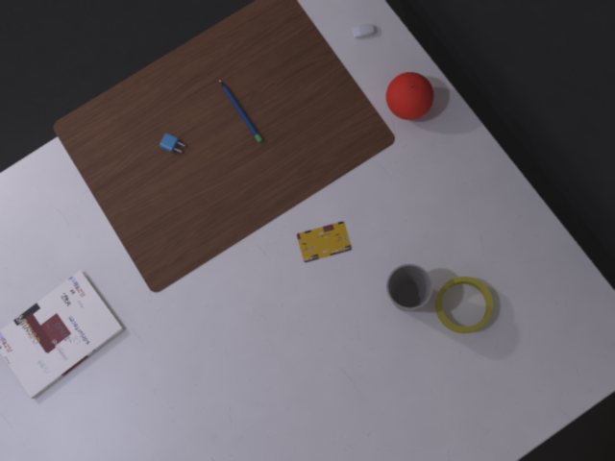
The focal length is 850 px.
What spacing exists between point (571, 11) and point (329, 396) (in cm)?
70.5

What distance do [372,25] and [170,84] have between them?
38.6cm

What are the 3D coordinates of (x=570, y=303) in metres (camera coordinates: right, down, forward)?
(0.440, 0.121, 1.430)

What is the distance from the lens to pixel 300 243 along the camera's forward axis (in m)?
1.481

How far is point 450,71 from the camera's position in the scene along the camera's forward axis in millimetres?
1724

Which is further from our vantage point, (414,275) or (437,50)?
(437,50)

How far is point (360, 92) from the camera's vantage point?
154.3cm

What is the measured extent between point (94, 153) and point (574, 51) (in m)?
0.839

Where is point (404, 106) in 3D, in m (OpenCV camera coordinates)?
(0.165, -0.213, 1.464)

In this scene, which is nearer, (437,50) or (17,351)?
(17,351)

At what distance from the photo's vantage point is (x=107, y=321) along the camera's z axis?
1455 millimetres

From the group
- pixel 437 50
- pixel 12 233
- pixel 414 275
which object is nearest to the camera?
pixel 414 275

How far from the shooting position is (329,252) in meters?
1.475

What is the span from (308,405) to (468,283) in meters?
0.336

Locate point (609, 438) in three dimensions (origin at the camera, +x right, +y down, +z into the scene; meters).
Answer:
(0.776, 0.534, 2.194)

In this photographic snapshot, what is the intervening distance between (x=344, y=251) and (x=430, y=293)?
18.7 centimetres

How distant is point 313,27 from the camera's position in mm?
1581

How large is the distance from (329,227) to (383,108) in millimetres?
241

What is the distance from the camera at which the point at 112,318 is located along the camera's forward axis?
57.31 inches

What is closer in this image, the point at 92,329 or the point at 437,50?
the point at 92,329

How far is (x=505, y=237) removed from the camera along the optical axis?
1.464m

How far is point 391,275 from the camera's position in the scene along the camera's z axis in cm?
136.5

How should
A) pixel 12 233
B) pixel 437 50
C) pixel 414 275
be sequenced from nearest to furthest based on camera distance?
1. pixel 414 275
2. pixel 12 233
3. pixel 437 50
